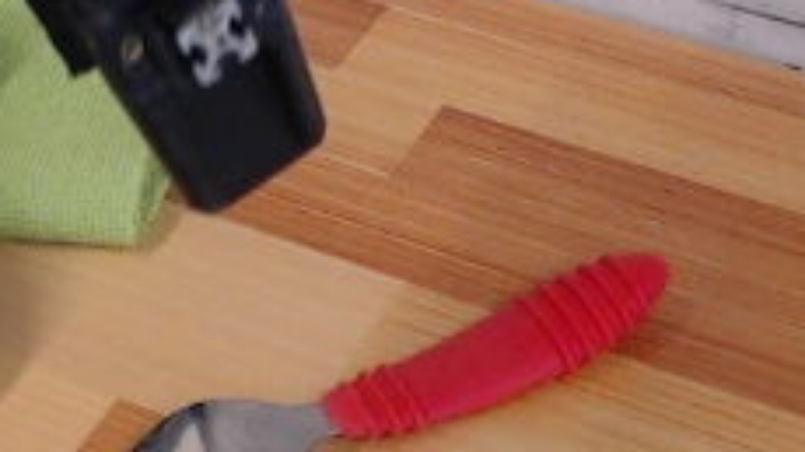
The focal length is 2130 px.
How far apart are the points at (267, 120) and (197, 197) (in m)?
0.02
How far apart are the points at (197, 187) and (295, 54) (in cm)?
2.7
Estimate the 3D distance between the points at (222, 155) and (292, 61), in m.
0.02
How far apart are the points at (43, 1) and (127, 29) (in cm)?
7.5
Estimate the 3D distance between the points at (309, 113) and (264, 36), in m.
0.02
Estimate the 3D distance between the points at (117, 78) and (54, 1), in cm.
7.0
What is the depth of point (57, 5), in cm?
37.9
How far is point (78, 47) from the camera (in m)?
0.39
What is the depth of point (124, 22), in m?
0.31
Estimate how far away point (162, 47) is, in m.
0.31
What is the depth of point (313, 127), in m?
0.34
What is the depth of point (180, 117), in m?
0.33
